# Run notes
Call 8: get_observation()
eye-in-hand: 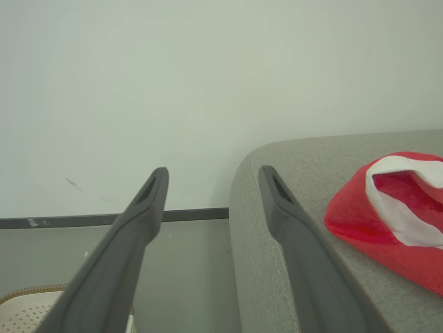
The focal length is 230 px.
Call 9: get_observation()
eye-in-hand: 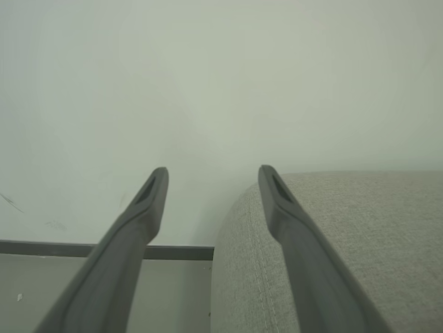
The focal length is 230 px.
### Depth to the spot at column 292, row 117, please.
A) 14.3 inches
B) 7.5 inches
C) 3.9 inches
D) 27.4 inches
A

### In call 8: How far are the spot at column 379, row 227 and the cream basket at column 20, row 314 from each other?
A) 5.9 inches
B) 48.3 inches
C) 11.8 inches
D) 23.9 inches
D

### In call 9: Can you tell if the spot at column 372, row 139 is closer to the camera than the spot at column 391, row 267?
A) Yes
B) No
B

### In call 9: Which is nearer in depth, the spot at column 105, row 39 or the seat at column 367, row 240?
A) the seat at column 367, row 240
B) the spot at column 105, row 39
A

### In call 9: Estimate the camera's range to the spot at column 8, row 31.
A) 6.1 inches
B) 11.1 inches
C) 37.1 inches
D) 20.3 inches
B

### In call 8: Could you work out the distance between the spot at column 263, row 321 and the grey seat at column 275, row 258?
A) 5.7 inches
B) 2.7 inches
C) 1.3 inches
B

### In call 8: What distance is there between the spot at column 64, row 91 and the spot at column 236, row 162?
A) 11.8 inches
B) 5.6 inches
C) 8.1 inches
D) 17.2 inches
D

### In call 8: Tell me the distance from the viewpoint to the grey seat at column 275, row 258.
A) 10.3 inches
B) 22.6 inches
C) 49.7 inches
A

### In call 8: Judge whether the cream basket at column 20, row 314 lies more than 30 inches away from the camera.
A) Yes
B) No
B

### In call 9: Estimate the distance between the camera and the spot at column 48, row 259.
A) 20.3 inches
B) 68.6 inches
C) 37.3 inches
A

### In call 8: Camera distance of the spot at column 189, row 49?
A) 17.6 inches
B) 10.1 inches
A

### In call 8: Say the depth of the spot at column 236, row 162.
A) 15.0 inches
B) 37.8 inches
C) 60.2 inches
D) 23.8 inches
D

